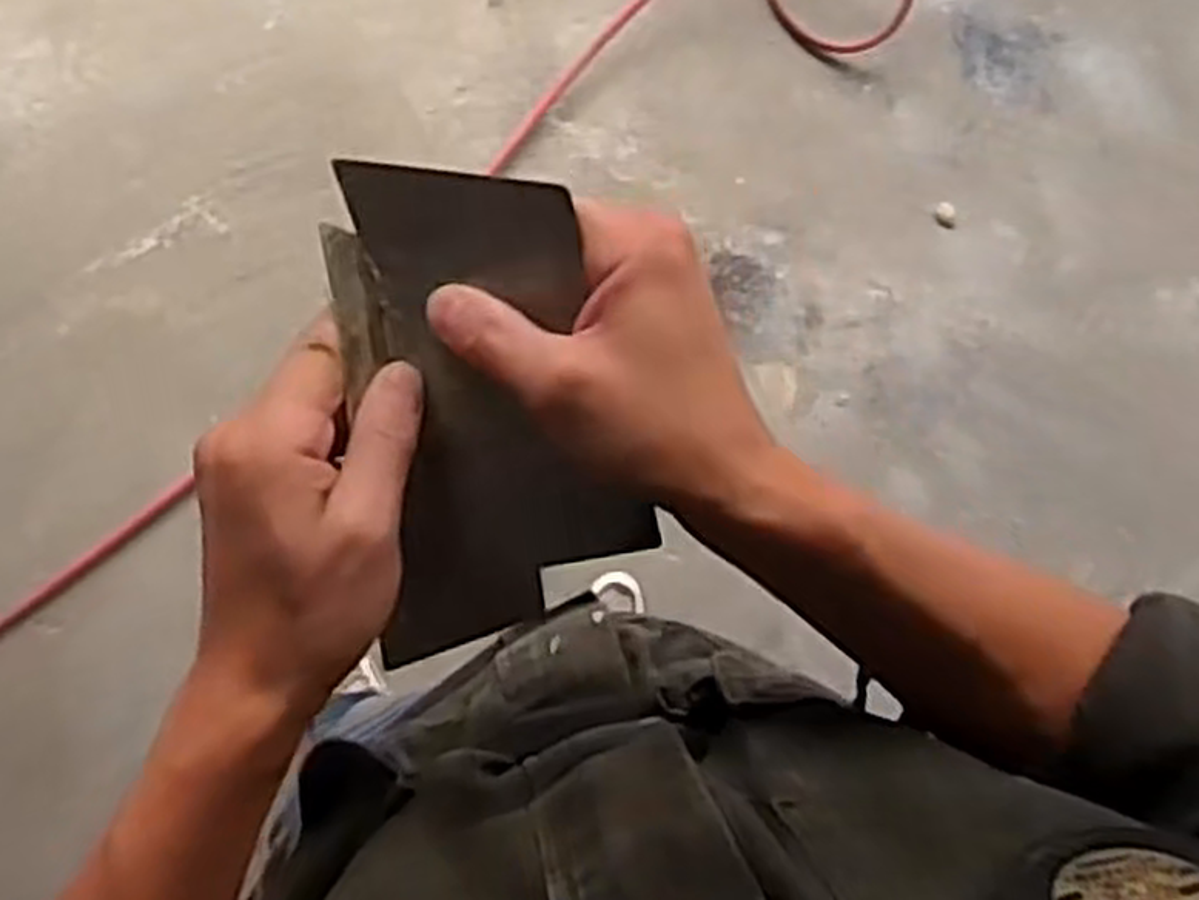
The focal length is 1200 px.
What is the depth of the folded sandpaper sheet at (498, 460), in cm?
40.6
